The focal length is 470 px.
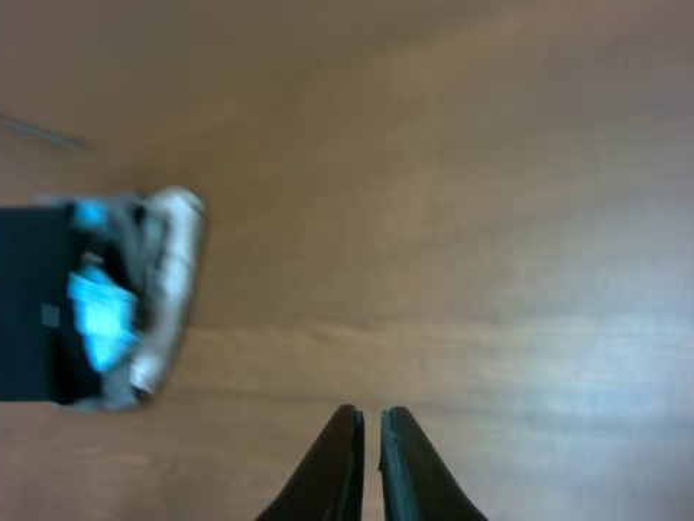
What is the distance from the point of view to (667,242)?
1.217 feet

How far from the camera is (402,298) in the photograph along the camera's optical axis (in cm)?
48.6

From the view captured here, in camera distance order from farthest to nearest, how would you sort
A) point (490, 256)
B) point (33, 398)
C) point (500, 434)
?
point (33, 398) → point (490, 256) → point (500, 434)

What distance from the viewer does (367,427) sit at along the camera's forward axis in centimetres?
46.5

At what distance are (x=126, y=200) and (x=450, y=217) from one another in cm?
44.4

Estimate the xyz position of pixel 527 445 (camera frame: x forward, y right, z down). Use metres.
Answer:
(0.384, 0.151, 0.154)

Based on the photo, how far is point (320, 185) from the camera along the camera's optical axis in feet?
1.95

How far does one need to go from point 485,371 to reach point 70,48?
2.293 ft

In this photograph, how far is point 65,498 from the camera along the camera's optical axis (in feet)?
2.22

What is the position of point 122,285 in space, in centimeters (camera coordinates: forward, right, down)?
(62.7, -29.3, 3.3)

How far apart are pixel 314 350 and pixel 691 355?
35.2 centimetres

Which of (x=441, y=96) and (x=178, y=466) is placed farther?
(x=178, y=466)

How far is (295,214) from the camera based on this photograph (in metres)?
0.60

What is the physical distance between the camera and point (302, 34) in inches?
23.79

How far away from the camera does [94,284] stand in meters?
0.57

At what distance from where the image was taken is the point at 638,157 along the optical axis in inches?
15.84

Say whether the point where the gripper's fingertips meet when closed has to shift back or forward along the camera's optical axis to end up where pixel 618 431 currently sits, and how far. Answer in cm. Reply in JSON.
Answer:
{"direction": "forward", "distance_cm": 25.7}

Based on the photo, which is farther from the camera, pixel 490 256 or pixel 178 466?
pixel 178 466

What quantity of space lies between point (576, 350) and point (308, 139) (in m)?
0.42

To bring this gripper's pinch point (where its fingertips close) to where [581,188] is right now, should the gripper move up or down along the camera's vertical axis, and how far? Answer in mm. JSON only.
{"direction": "up", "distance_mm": 101}

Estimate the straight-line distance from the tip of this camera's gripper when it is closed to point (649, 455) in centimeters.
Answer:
34.7

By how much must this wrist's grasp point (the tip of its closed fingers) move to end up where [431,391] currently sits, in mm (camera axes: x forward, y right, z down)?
(346, 76, 89)

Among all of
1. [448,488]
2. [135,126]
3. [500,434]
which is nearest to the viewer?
[448,488]

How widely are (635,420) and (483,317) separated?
145 mm

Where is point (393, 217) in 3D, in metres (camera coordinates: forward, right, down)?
(0.522, 0.053, -0.048)

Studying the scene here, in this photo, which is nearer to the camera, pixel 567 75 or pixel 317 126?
pixel 567 75

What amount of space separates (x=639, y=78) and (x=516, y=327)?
26.0cm
